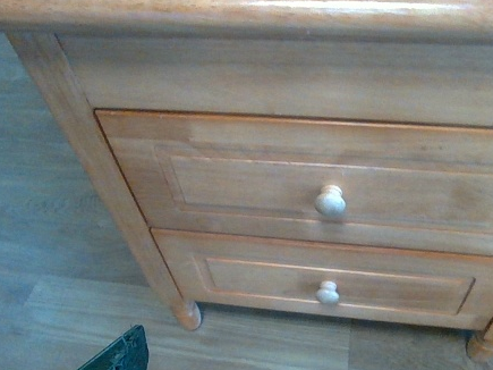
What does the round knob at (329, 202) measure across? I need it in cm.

2.3 cm.

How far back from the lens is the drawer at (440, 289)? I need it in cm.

47.2 cm.

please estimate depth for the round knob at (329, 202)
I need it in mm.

360 mm.

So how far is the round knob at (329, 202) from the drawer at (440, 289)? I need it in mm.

189 mm.

